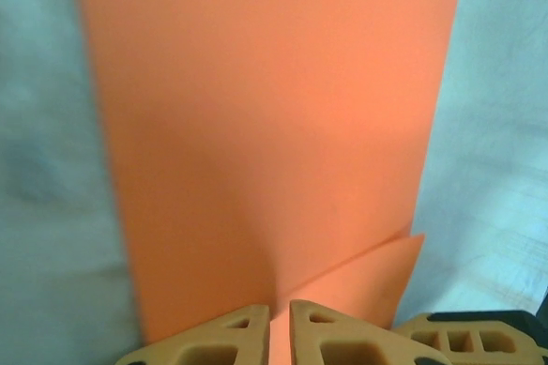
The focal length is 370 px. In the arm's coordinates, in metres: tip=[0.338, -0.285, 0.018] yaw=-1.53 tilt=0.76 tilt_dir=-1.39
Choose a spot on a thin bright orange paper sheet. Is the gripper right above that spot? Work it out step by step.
Thin bright orange paper sheet: pixel (267, 87)
Where the gripper would land: (271, 313)
Error right in the picture ≈ -0.003 m
Error up in the picture ≈ 0.057 m
Picture right, in the arm's axes = (cos(yaw), sin(yaw)) = (cos(-1.53), sin(-1.53)) = (0.041, -0.999)
Picture up, in the arm's axes = (-sin(yaw), cos(yaw)) = (0.999, 0.041)
Move = error right * picture right + error up * picture up = -0.003 * (0.041, -0.999) + 0.057 * (0.999, 0.041) = (0.057, 0.005) m
New position = tip + move = (0.338, -0.285) + (0.057, 0.005) = (0.395, -0.280) m
Distance to move = sqrt(0.057^2 + 0.005^2) = 0.057 m
Lined up (within 0.02 m)? 0.057 >= 0.02, so no
